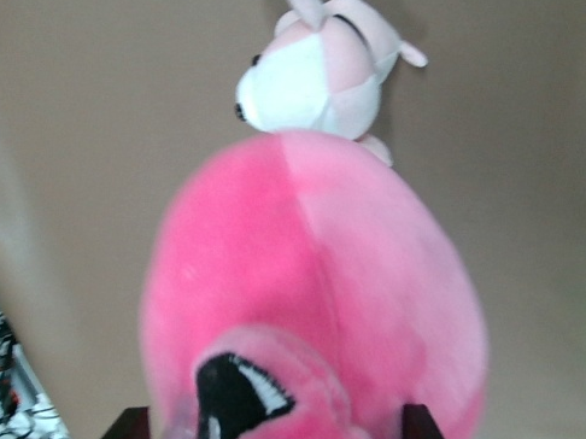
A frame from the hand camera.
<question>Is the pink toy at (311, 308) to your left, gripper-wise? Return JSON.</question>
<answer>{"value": false}</answer>
